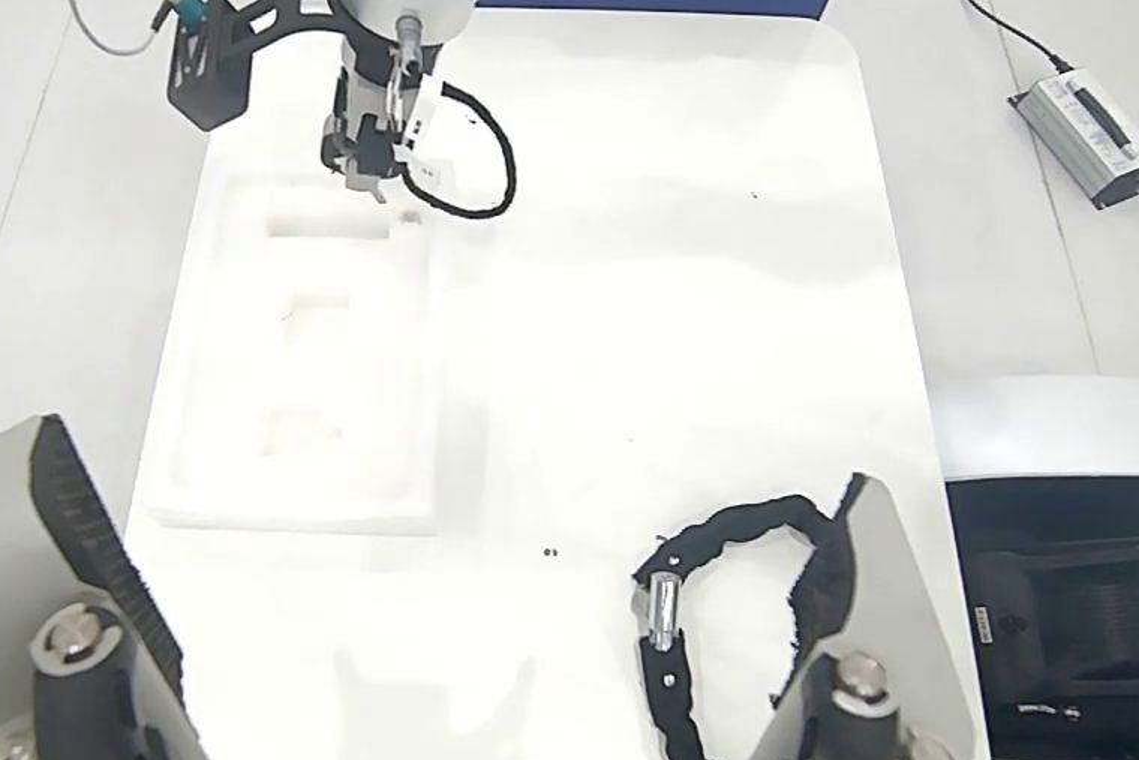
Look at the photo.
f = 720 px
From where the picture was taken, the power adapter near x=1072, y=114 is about 1329 mm away.
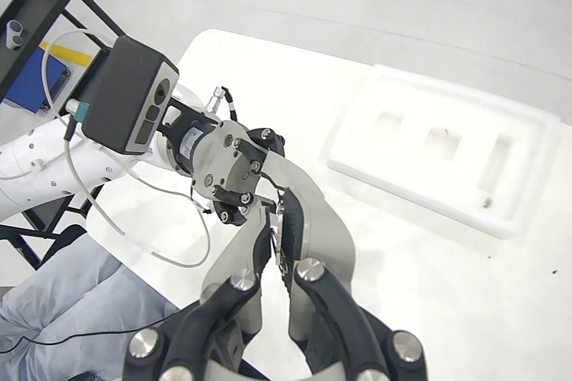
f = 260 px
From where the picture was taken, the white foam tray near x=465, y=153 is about 404 mm away.
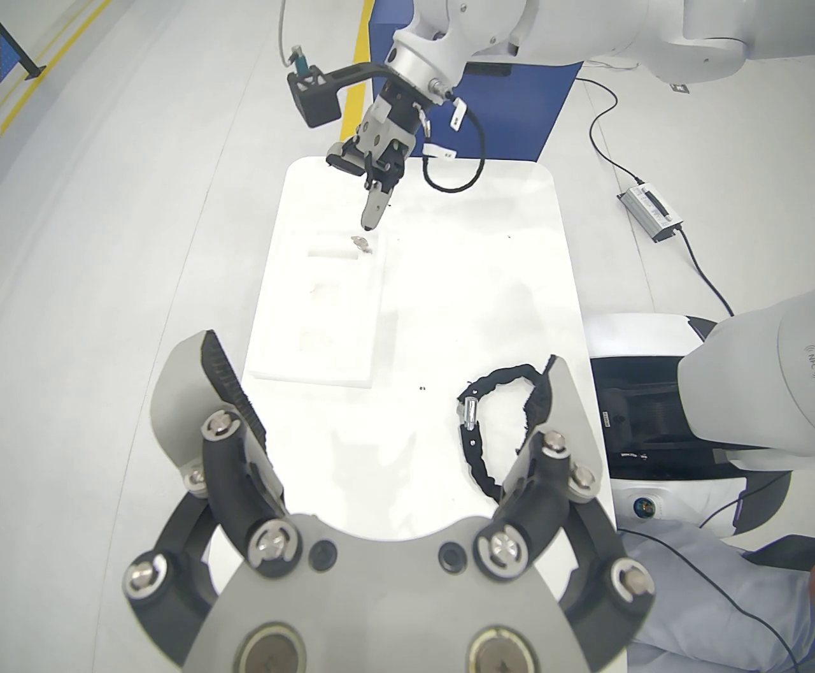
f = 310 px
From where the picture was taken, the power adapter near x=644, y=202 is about 1329 mm away.
